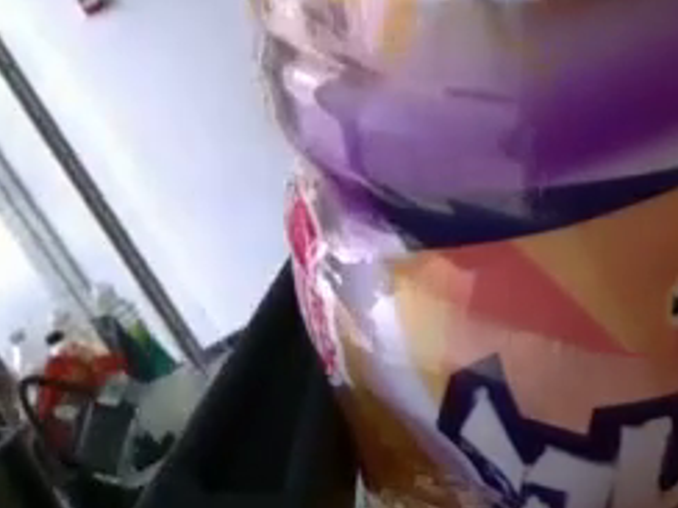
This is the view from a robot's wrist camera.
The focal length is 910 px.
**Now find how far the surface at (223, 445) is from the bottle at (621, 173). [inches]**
around 1.8 inches

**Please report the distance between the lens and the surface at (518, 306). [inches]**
around 2.6 inches

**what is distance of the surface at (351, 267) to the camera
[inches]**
around 2.9 inches

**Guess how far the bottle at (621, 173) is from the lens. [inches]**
around 2.3 inches

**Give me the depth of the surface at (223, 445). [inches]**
around 3.4 inches

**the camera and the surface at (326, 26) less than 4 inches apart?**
yes

